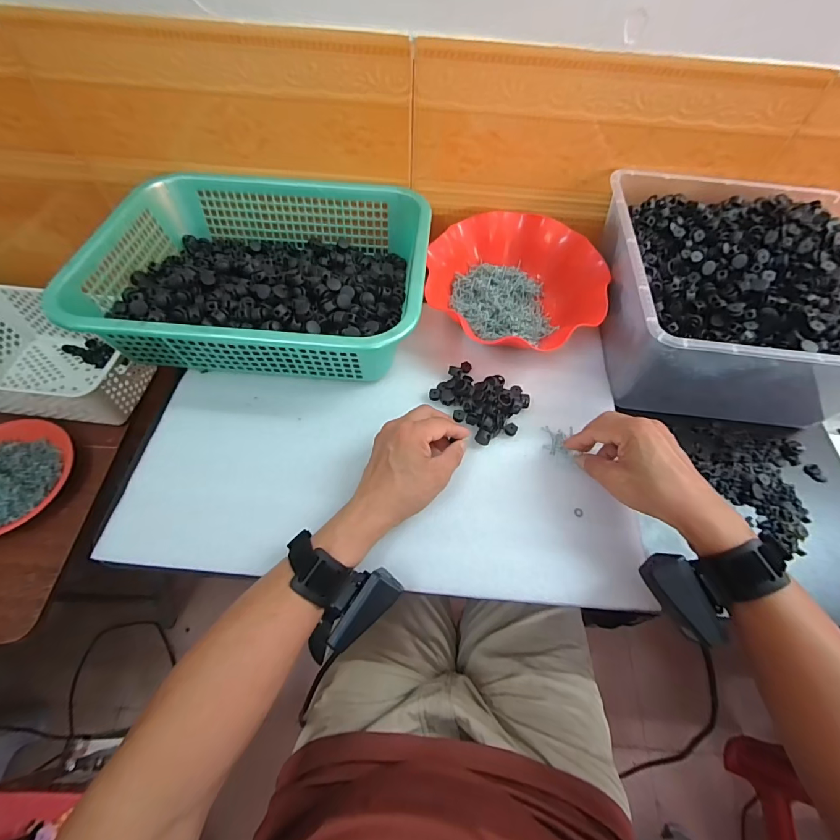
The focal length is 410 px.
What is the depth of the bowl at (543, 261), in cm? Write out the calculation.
Opposite edges: (426, 279), (610, 278)
Actual size: about 24.6 cm
Size in pixels = sqrt((610 - 426)^2 + (279 - 278)^2) = 184 px
Distance from the camera = focal length * actual size / size in pixels = 410 * 24.6 / 184 = 54.8 cm
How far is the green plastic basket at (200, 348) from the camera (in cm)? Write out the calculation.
Opposite edges: (53, 277), (422, 302)
Actual size: about 47.0 cm
Size in pixels = sqrt((422 - 53)^2 + (302 - 277)^2) = 370 px
Distance from the camera = focal length * actual size / size in pixels = 410 * 47.0 / 370 = 52.1 cm
